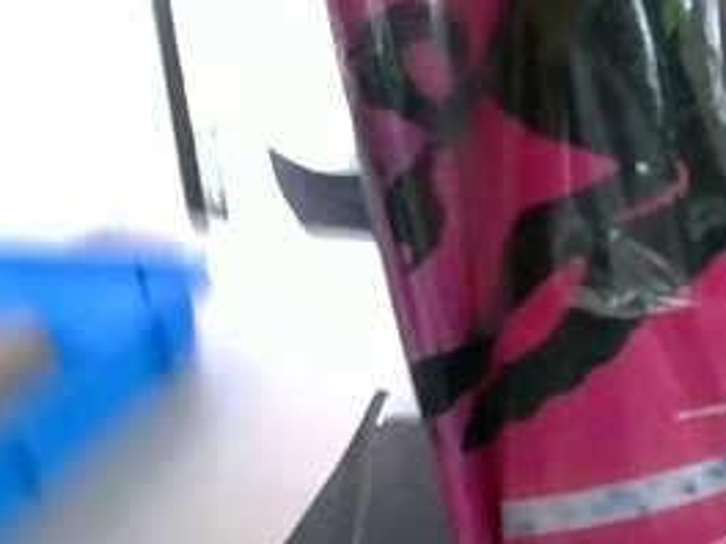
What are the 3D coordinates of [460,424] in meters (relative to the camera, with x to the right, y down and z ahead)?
(0.005, 0.008, 0.058)

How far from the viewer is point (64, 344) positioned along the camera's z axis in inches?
28.16

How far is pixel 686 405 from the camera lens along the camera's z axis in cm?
5.5

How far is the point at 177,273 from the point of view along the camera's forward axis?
26.66 inches

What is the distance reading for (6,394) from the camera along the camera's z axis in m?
0.625

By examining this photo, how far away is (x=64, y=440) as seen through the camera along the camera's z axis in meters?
0.576

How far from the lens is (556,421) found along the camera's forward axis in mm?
56

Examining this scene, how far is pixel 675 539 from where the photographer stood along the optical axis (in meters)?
0.056

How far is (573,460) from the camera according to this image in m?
0.056

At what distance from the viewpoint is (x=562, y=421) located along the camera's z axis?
0.056 meters
